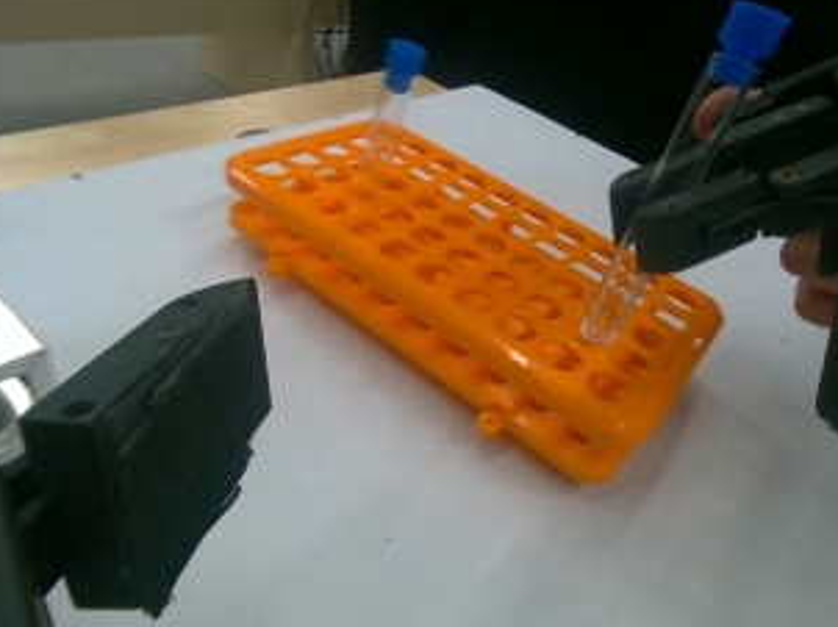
Width across the ribbed blue cap at (756, 23), please. Reply in plain English.
Answer: That'd be about 1.5 centimetres.
